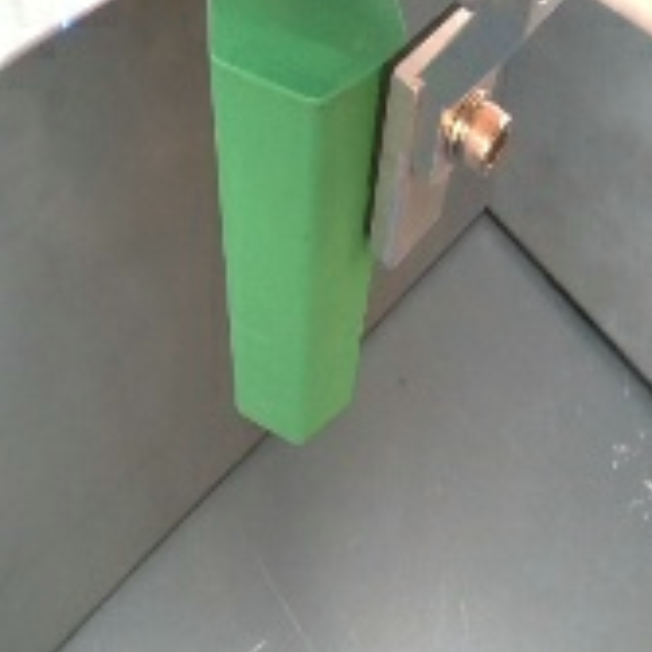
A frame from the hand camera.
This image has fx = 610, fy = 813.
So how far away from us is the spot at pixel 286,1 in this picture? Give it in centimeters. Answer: 12.8cm
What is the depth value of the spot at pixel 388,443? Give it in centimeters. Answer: 39.2cm
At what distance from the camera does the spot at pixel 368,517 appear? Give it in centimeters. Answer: 37.3cm
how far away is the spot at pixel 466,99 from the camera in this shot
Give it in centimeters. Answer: 11.9cm
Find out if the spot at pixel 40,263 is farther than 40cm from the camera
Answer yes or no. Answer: No
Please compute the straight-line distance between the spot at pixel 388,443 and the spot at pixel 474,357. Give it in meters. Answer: 0.078m
